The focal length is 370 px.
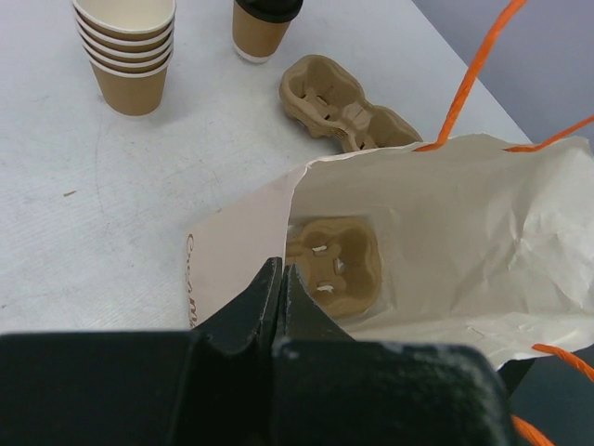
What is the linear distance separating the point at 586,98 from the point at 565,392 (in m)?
0.493

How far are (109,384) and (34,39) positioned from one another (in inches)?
21.67

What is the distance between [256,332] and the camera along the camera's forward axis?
0.077 meters

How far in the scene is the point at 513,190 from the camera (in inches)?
10.53

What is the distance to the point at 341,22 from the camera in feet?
2.043

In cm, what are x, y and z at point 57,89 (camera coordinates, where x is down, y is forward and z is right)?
(-15.9, 41.8, -27.6)

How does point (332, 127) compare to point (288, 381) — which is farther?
point (332, 127)

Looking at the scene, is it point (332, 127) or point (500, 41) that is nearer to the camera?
point (332, 127)

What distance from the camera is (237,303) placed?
9.7 cm

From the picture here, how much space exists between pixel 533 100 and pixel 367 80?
14.01 inches

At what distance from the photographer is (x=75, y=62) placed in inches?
17.23

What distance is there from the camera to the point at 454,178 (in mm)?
286

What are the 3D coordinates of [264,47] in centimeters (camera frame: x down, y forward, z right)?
(-23.6, 47.7, -4.1)

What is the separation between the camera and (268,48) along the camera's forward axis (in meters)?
0.480

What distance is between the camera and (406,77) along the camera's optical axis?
0.629 metres

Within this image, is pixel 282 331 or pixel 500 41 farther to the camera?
pixel 500 41

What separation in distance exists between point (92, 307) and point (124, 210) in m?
0.106
